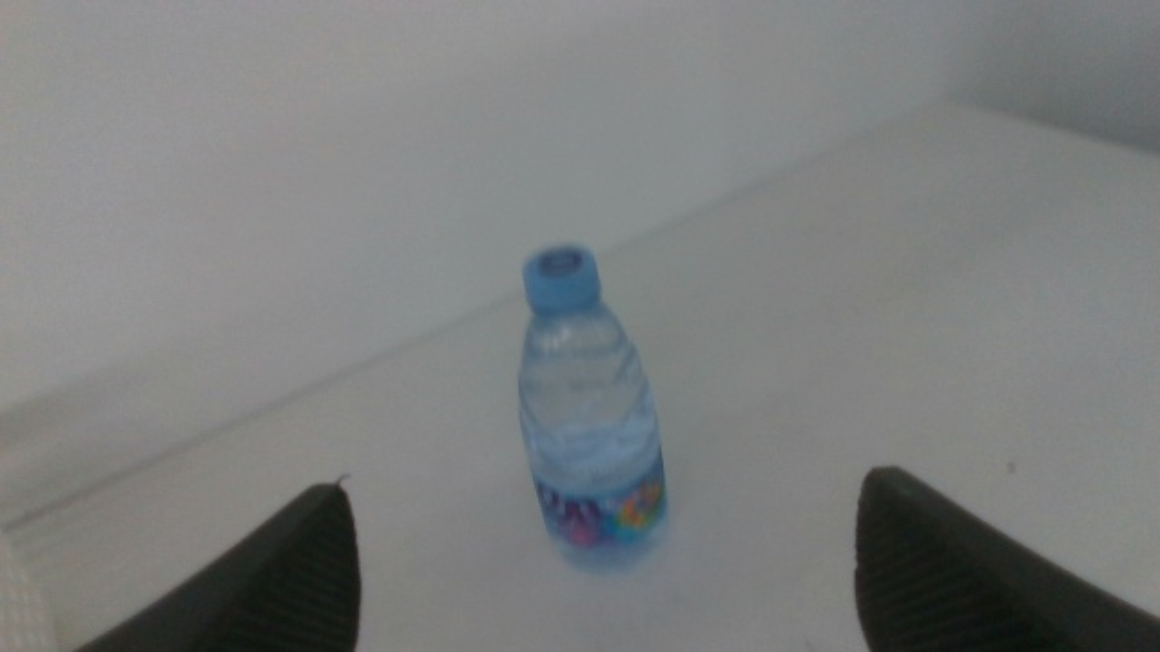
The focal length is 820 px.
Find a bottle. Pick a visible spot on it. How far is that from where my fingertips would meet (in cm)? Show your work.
Where the fingertips would meet: at (614, 527), depth ~ 11.9 cm
Bottle: at (593, 415), depth ~ 35.6 cm
Forward = object depth - fingertip depth = 35.6 - 11.9 = 23.7 cm
Right of the fingertips ~ -0.2 cm
Down from the fingertips ~ 0.9 cm
Total distance = sqrt(forward**2 + right**2 + down**2) = sqrt(23.7**2 + (-0.2)**2 + 0.9**2) = 23.7 cm
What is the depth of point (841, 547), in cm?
40.1
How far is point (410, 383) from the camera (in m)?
0.566
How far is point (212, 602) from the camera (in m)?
0.083
